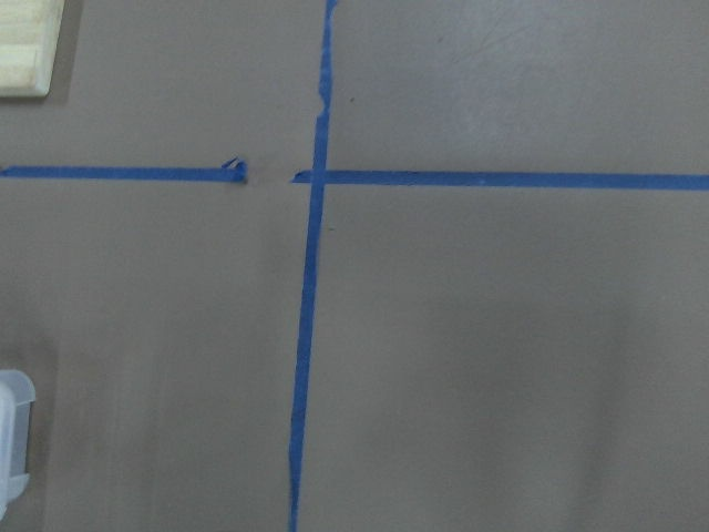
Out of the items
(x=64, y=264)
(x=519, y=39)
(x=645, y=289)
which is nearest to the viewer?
(x=645, y=289)

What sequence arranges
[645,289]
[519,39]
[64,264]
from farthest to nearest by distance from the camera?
[64,264], [519,39], [645,289]

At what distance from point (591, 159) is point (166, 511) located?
1.217ft

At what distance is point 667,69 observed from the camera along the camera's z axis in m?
0.331

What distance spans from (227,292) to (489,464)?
209 mm

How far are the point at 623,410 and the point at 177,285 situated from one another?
307mm

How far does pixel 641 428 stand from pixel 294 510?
0.225 metres

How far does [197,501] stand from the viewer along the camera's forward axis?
0.350m

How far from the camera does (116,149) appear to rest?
39.5 centimetres

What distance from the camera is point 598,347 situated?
318 mm

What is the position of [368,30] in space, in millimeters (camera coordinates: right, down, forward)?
(9, -169, 370)

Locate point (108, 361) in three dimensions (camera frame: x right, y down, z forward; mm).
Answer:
(-181, 71, 374)

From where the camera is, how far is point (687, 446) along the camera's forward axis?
0.303 m

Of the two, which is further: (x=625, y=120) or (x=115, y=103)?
(x=115, y=103)

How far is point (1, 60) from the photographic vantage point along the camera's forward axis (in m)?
0.406

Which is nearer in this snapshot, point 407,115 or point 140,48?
point 407,115

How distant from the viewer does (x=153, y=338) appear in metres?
0.370

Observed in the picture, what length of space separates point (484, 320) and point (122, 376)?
25.9cm

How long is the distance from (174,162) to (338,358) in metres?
0.191

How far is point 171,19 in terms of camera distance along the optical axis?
401mm

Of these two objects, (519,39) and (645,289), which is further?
(519,39)

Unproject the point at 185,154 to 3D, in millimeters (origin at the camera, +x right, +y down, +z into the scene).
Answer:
(-128, -82, 384)

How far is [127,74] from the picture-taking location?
1.317ft
